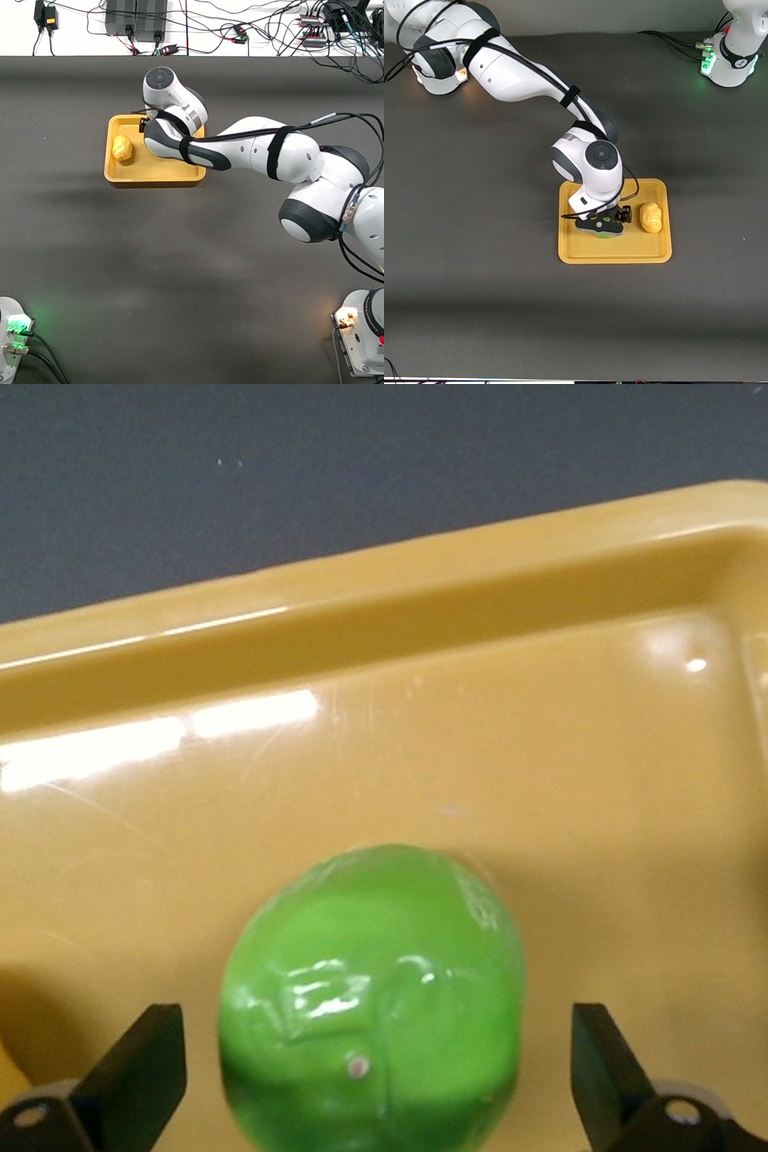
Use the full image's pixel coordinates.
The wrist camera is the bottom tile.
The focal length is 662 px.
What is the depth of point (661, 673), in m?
0.195
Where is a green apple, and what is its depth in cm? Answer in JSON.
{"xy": [370, 1040], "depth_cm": 12.6}
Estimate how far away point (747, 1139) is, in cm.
10.4
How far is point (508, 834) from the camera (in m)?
0.198
